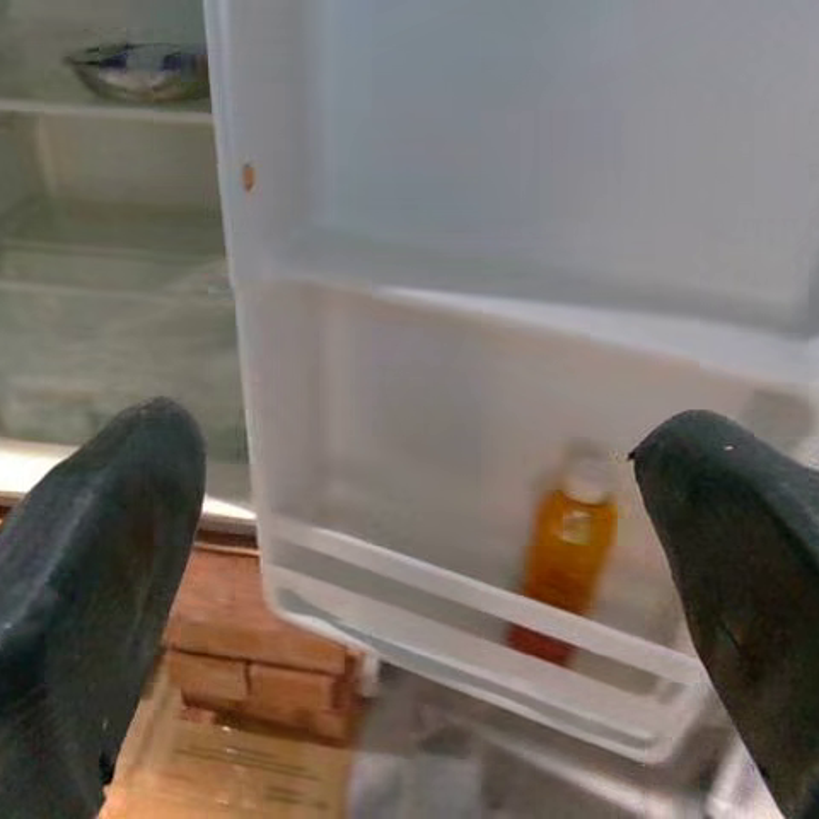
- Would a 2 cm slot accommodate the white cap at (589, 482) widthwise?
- no
